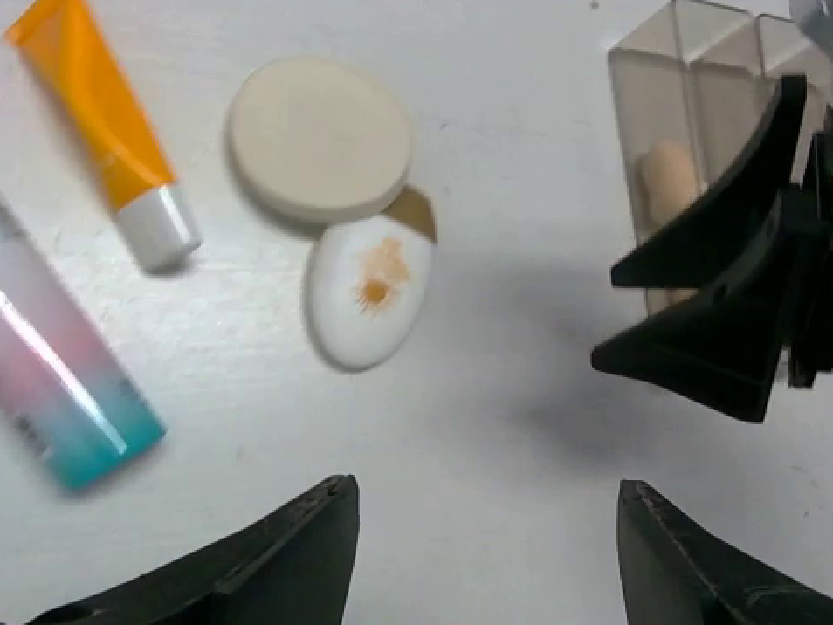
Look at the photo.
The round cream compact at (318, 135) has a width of 3.5in.
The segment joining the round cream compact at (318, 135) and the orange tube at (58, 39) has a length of 4.3in.
